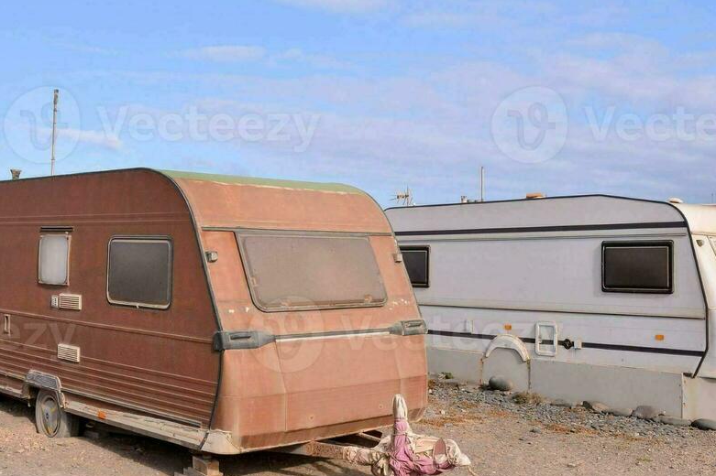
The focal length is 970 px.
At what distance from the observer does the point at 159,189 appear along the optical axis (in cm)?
883

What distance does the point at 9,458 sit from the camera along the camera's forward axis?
9.45 metres

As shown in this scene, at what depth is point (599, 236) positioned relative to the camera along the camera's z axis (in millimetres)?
12056

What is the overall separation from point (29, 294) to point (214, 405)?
12.3 ft

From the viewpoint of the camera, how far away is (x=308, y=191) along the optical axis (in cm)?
936

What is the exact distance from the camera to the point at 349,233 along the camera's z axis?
31.0 feet

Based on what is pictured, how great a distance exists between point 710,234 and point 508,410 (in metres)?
3.30

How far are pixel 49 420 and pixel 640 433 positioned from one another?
6.43 meters

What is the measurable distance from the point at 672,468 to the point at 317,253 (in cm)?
394

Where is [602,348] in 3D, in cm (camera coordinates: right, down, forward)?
(300, 134, 1204)

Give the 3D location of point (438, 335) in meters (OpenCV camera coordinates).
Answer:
(1.17, 1.41, 14.29)

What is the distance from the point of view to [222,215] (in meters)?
8.54

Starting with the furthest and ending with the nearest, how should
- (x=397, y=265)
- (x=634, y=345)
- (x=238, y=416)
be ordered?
1. (x=634, y=345)
2. (x=397, y=265)
3. (x=238, y=416)

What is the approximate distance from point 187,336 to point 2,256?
4107 millimetres

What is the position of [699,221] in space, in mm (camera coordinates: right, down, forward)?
(3910, -190, 11156)

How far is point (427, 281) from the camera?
14.5 metres

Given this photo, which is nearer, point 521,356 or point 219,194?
point 219,194

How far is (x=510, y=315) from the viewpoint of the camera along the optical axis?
1321cm

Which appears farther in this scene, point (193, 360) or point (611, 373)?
point (611, 373)

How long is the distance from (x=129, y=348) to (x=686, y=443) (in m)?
5.83

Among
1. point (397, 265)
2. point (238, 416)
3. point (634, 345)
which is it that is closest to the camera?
point (238, 416)

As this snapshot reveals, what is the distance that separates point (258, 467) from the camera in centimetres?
916
